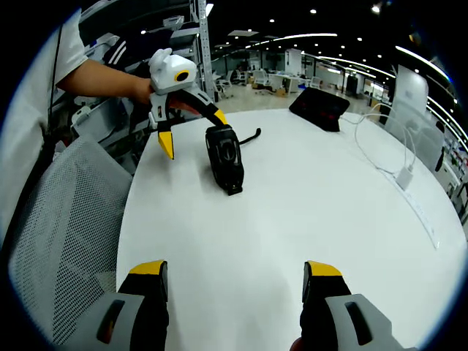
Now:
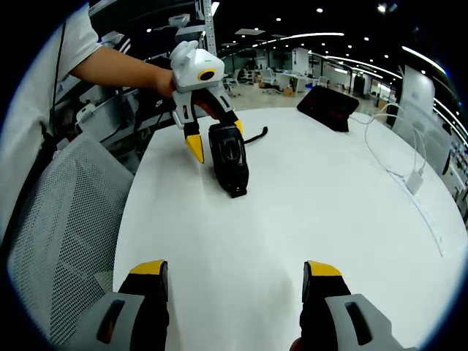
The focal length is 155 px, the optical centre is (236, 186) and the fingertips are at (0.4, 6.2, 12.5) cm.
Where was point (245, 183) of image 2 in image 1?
[240, 182]
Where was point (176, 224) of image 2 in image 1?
[176, 222]
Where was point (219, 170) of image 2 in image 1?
[216, 170]
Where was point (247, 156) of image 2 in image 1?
[242, 157]
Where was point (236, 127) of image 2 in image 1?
[232, 129]
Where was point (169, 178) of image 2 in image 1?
[167, 178]
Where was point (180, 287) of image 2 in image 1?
[179, 286]
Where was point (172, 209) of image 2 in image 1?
[171, 208]
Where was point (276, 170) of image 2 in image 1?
[270, 170]
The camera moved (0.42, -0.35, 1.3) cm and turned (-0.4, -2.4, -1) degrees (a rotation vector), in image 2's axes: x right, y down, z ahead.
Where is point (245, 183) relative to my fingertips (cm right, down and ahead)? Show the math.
Match in image 1: (240, 182)
Lens distortion: small
With the camera's turn undone = (240, 182) rotated by (0.4, 2.4, 1) degrees = (247, 181)
Parallax in x = 247 - 245 = 2 px, too small to triangulate
Estimated depth ≈ 21.9 cm
Right of the camera = (x - centre x) * depth / focal length = (245 - 236) * 21.9 / 155 = 1.3 cm
Down from the camera = (y - centre y) * depth / focal length = (183 - 186) * 21.9 / 155 = -0.4 cm
From the fingertips = (right, down, depth) - fingertips = (1.3, -0.4, 21.9) - (0.4, 6.2, 12.5) = (0.9, -6.6, 9.4) cm
Is that point where the fingertips would close? no
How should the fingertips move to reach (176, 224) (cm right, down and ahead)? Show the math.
Match in image 1: (176, 222)
Lens distortion: small
With the camera's turn undone = (176, 222) rotated by (0.4, 2.4, 1) degrees = (183, 219)
Parallax in x = 183 - 176 = 7 px, too small to triangulate
Estimated depth ≈ 19.3 cm
Right of the camera ≈ -8.0 cm
Down from the camera ≈ 5.2 cm
From the fingertips = (right, down, depth) - fingertips = (-8.0, 5.2, 19.3) - (0.4, 6.2, 12.5) = (-8.4, -1.0, 6.8) cm
Is that point where the fingertips would close? no
